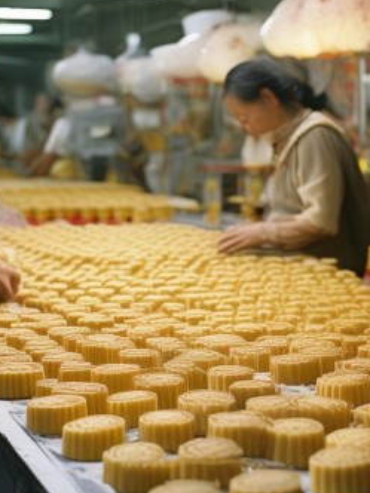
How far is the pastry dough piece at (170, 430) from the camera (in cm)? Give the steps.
Edges: (138, 430), (195, 430)
Physical size ~ 12.8 cm
Size in the image = 195 - 138 = 57 px
Focal length ~ 990 px
Depth = focal length * physical size / size in the image = 990 * 12.8 / 57 = 222.3 cm
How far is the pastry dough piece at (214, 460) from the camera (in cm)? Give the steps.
Edges: (177, 463), (243, 463)
Physical size ~ 13.4 cm
Size in the image = 243 - 177 = 66 px
Depth = focal length * physical size / size in the image = 990 * 13.4 / 66 = 201.0 cm
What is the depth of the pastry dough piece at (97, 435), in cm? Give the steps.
Edges: (61, 437), (125, 437)
Physical size ~ 14.1 cm
Size in the image = 125 - 61 = 64 px
Depth = focal length * physical size / size in the image = 990 * 14.1 / 64 = 218.1 cm
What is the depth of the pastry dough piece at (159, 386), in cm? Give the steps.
Edges: (134, 387), (186, 387)
Physical size ~ 13.4 cm
Size in the image = 186 - 134 = 52 px
Depth = focal length * physical size / size in the image = 990 * 13.4 / 52 = 255.1 cm
